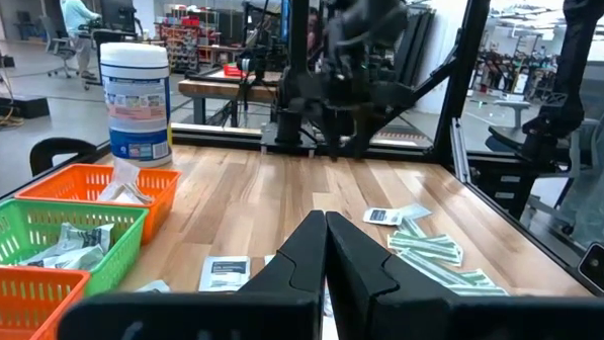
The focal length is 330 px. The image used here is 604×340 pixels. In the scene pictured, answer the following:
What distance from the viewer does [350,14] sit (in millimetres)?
405

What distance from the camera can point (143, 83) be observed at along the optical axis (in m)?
0.56

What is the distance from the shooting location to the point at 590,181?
181.9 cm

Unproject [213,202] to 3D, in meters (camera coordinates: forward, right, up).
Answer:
(0.510, -0.137, -0.052)

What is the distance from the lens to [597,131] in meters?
1.68

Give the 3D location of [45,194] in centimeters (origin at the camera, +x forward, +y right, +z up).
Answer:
(40.6, -32.5, -3.1)

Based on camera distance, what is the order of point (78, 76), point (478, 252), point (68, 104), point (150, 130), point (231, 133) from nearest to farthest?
point (478, 252), point (150, 130), point (231, 133), point (68, 104), point (78, 76)

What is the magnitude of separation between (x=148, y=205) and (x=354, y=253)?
0.36 metres

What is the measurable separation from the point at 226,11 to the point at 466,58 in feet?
13.14

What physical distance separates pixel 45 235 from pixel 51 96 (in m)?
4.89

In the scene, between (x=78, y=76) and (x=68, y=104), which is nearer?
(x=68, y=104)

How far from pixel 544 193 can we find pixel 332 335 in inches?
101.95

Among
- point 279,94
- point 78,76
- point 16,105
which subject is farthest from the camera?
point 78,76

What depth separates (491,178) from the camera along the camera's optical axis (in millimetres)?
761

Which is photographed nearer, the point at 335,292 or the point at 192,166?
the point at 335,292

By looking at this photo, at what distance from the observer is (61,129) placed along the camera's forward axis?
331.1cm

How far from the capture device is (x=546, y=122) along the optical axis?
0.69 m

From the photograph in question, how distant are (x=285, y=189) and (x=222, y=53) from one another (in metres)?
3.73

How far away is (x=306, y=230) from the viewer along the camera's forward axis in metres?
0.09

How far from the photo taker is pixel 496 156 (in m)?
0.74

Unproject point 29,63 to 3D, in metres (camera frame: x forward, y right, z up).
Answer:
(4.594, -3.868, 1.515)

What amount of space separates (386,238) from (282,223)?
148mm

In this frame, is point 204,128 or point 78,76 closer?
point 204,128
